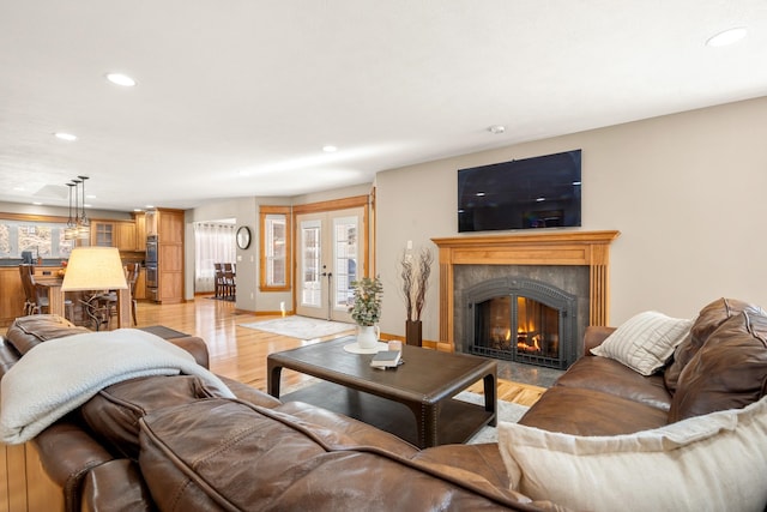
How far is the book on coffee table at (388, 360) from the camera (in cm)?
240.4
